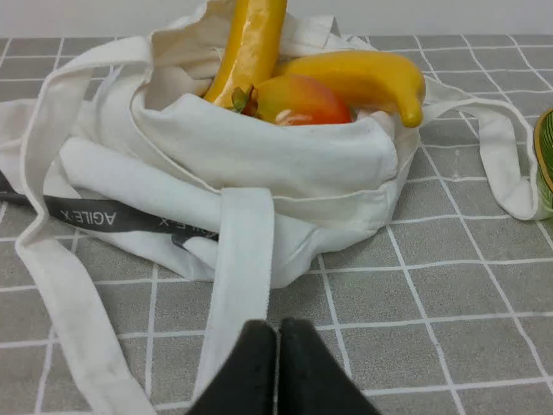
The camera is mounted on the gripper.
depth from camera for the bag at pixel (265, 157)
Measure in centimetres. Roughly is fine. Around 31 centimetres.
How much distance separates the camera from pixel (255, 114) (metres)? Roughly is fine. Around 0.34 metres.
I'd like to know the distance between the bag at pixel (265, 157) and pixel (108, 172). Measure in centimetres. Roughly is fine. Around 8 centimetres.
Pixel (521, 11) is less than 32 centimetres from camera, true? No.
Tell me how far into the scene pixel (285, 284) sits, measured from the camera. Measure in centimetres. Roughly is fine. Around 29 centimetres.
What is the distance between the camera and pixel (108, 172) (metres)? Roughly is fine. Around 0.29 metres.
